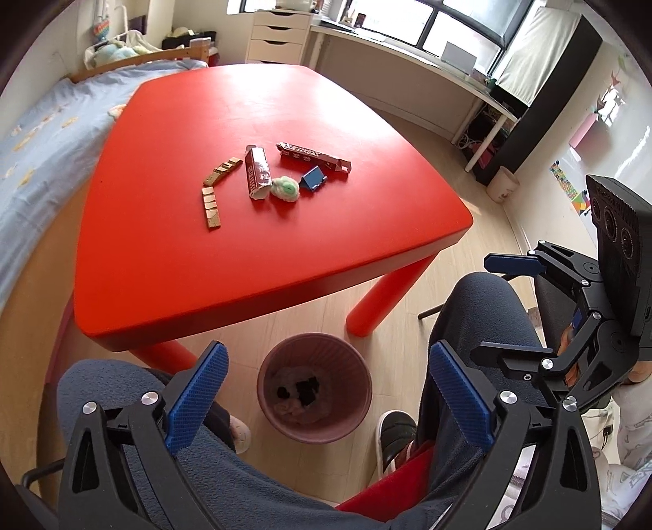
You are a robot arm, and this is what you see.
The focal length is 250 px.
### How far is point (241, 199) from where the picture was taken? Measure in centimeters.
Estimated at 23.7 cm.

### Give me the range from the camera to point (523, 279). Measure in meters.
It's 1.111 m away.

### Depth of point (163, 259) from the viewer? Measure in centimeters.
Roughly 18.2 cm from the viewpoint.

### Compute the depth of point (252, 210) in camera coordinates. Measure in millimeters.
About 232 mm.

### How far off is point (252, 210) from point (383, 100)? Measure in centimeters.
About 203.8 cm apart.

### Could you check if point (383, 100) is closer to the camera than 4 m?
Yes

